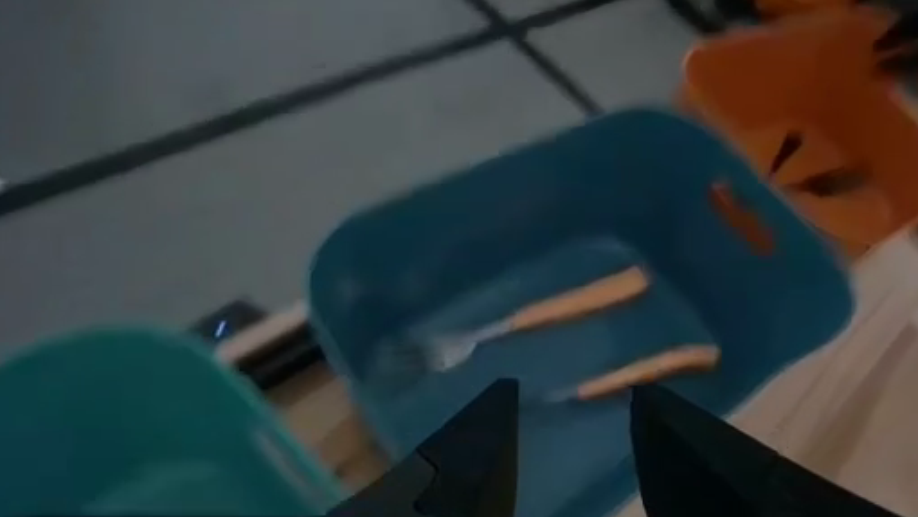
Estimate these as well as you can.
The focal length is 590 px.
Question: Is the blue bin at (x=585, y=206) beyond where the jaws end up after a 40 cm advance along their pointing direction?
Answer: no

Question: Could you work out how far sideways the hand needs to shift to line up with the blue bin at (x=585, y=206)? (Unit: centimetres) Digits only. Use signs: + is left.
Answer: -2.8

